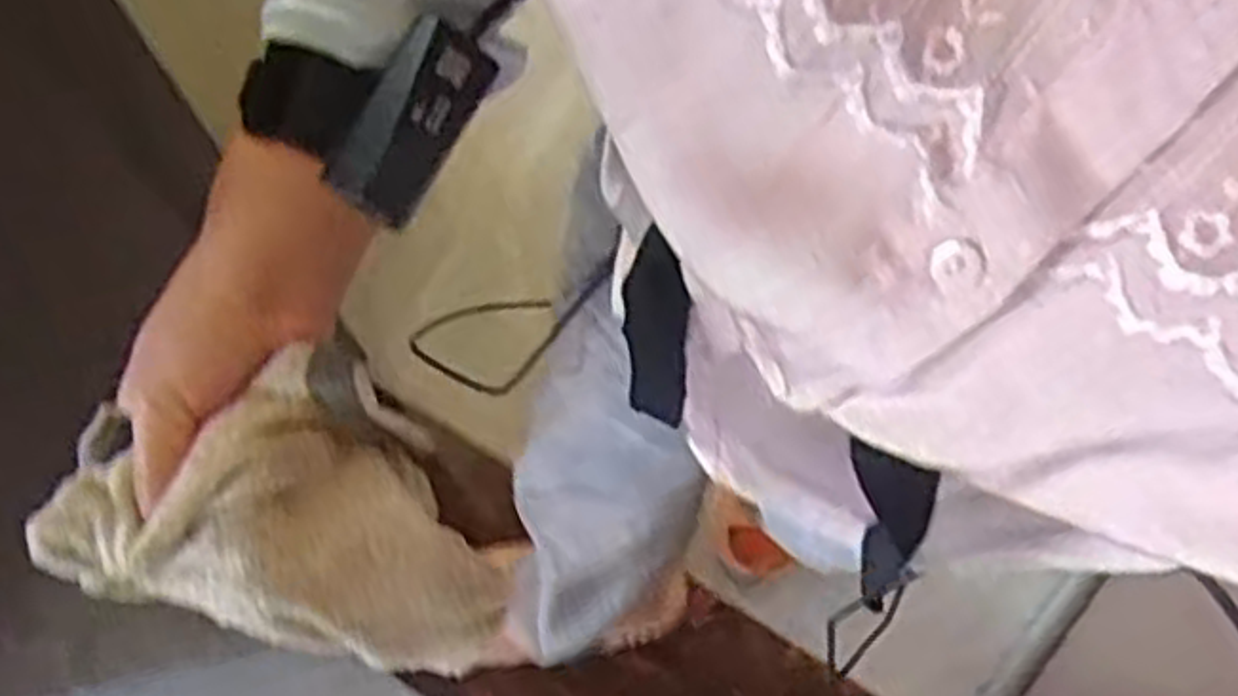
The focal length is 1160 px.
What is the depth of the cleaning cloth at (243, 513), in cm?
42.6
